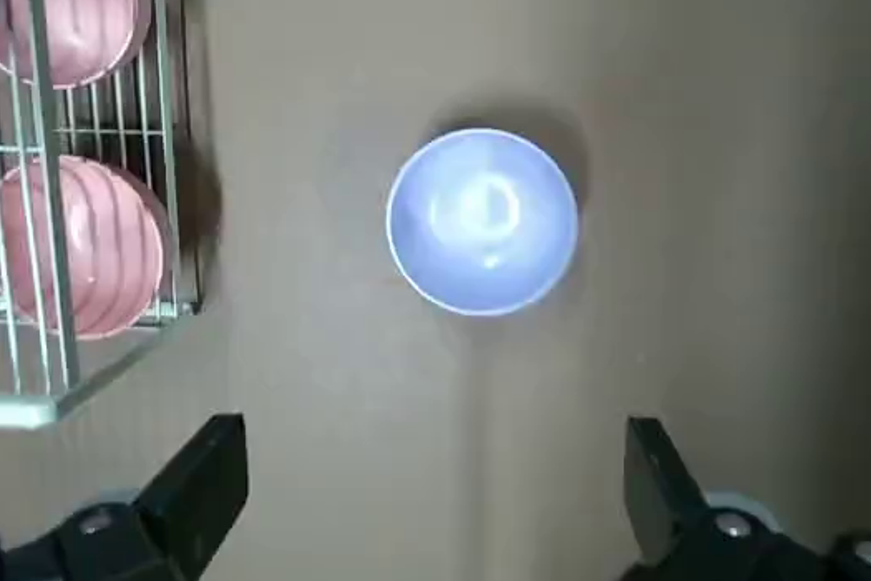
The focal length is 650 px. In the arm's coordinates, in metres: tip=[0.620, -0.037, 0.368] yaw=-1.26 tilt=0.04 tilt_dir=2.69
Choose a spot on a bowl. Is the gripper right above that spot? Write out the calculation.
Bowl: pixel (481, 219)
Where the gripper would land: (484, 212)
Error right in the image ≈ -0.002 m
Error up in the image ≈ -0.007 m
Image right, in the arm's axes = (cos(yaw), sin(yaw)) = (cos(-1.26), sin(-1.26)) = (0.306, -0.952)
Image up, in the arm's axes = (-sin(yaw), cos(yaw)) = (0.952, 0.306)
Move = error right × image right + error up × image up = -0.002 × (0.306, -0.952) + (-0.007) × (0.952, 0.306) = (-0.007, 0.000) m
Target = tip + move = (0.620, -0.037) + (-0.007, 0.000) = (0.613, -0.037) m
Length of the move = √((-0.007)² + 0.000²) = 0.007 m
Lined up (within 0.02 m)? 0.007 < 0.02, so yes
